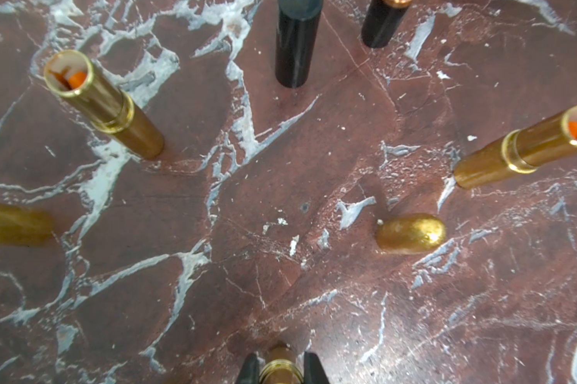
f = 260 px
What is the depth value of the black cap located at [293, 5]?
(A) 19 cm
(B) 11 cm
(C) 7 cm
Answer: B
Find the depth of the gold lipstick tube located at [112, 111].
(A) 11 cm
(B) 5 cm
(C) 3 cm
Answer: A
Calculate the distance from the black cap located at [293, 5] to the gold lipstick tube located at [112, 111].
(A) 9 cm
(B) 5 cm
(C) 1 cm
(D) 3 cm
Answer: A
